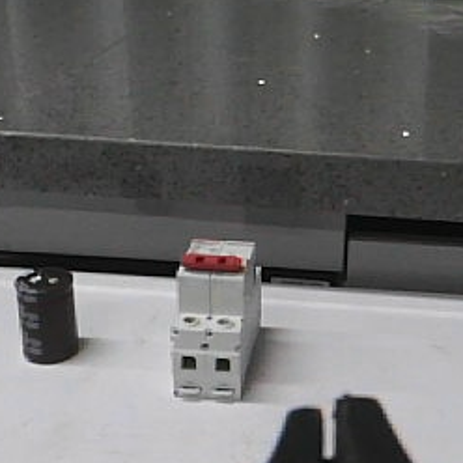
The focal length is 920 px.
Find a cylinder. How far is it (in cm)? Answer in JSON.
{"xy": [43, 290], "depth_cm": 48.9}
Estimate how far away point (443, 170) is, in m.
0.549
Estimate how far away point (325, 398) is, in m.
0.486
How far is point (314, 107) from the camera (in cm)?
64.3
